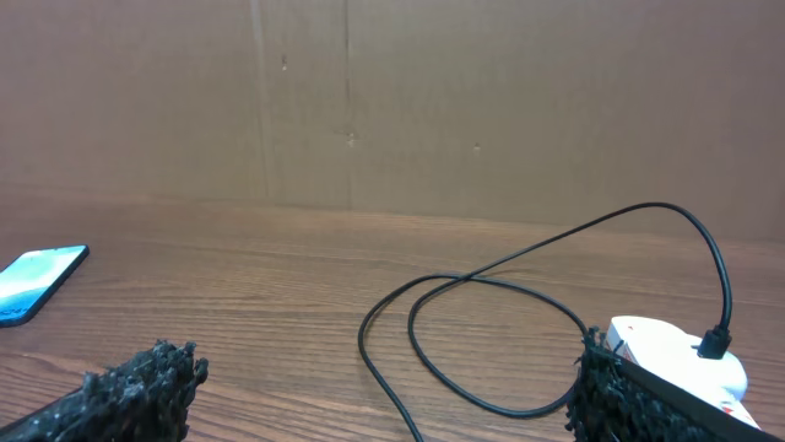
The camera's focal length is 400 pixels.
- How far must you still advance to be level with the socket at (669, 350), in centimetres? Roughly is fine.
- Around 15 centimetres to go.
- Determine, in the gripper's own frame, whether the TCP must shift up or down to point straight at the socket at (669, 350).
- It's down.
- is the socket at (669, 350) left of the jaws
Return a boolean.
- false
